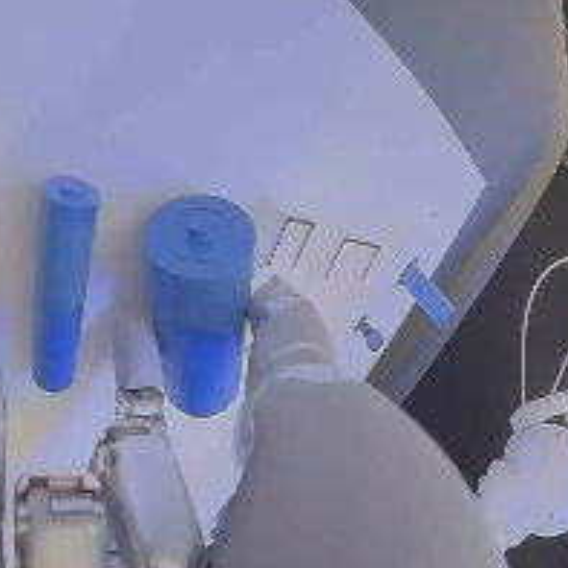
> Taking depth into account, what's the distance between the spot at column 523, row 272 and the spot at column 70, row 347? Give it in cm. Return JSON.
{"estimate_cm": 76.2}
> I want to know how far the spot at column 70, row 347 is from the camera. Give it in cm. Return JSON.
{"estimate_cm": 9.6}
> How far do you reckon the spot at column 93, row 333 is from the spot at column 289, row 229? Give it in cm. Return JSON.
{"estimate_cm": 7.7}
> Judging from the image, how far is the spot at column 30, row 41 from the spot at column 384, row 154? Give it in cm. Return JSON.
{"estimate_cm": 16.0}
> which is nearer, the spot at column 289, row 229 or the spot at column 523, row 272
Return JSON.
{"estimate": "spot at column 289, row 229"}
